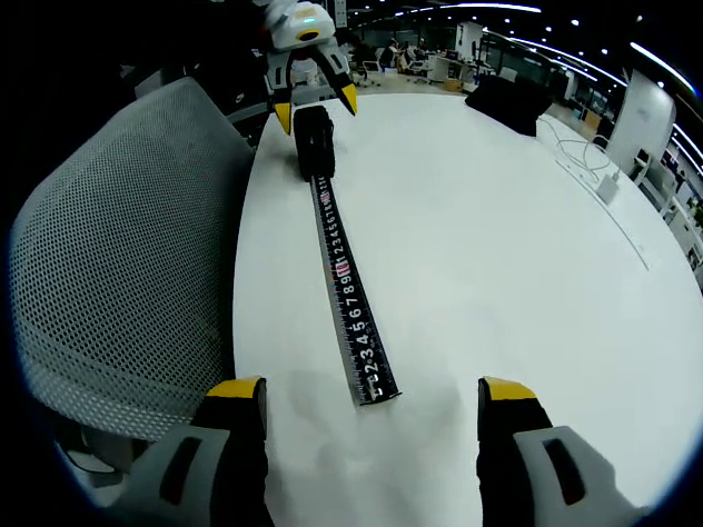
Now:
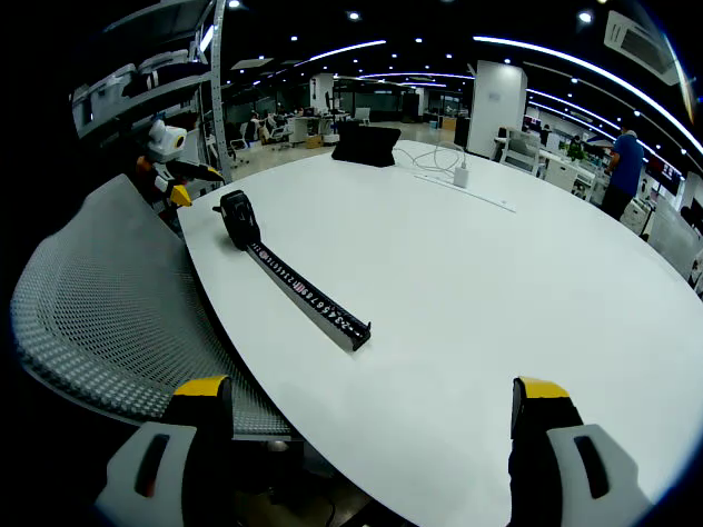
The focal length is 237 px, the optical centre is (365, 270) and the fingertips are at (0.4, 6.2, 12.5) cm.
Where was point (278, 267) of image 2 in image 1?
[333, 223]
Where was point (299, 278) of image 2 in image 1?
[351, 251]
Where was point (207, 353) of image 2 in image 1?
[196, 303]
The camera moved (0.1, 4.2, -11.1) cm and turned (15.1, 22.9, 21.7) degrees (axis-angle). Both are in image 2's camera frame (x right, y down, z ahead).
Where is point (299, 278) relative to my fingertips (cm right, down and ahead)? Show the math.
Match in image 1: (351, 251)
Lens distortion: small
Corrected for the turn = (351, 251) rotated by (-15.1, -22.9, -21.7) degrees = (254, 342)
Shift in y = 342 - 278 = 64 px
Pixels from centre = 342 - 270 = 72 px
Depth = (focal length * move down - pixels from centre * move ahead) / shift = (237 * 4.2 - 72 * (-11.1)) / 64 = (995.4 - (-799.2)) / 64 = 1794.6 / 64 = 28.0 cm
Right of the camera = (x - centre x) * depth / focal length = (299 - 365) * 28.0 / 237 = -7.8 cm
Down from the camera = (y - centre y) * depth / focal length = (278 - 270) * 28.0 / 237 = 0.9 cm
Offset = (right, down, depth) - fingertips = (-7.8, 0.9, 28.0) - (0.4, 6.2, 12.5) = (-8.2, -5.3, 15.5) cm
If I closed now, would that point be between the fingertips? no
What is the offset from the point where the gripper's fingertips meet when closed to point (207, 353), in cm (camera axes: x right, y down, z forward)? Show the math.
Match in image 1: (196, 303)
Lens distortion: large, but it mostly cancels out here
Corrected for the turn = (196, 303) rotated by (-15.1, -22.9, -21.7) degrees = (-5, 549)
Shift in x = -5 - 207 = -212 px
Pixels from centre = -5 - 365 = -370 px
Depth = (focal length * move right - pixels from centre * move ahead) / shift = (237 * 0.1 - (-370) * (-11.1)) / (-212) = (23.7 - 4107) / (-212) = -4083.3 / (-212) = 19.3 cm
Right of the camera ≈ -16.2 cm
Down from the camera ≈ 8.4 cm
Offset = (right, down, depth) - fingertips = (-16.2, 8.4, 19.3) - (0.4, 6.2, 12.5) = (-16.6, 2.2, 6.8) cm
If I closed now, would that point be between the fingertips? no
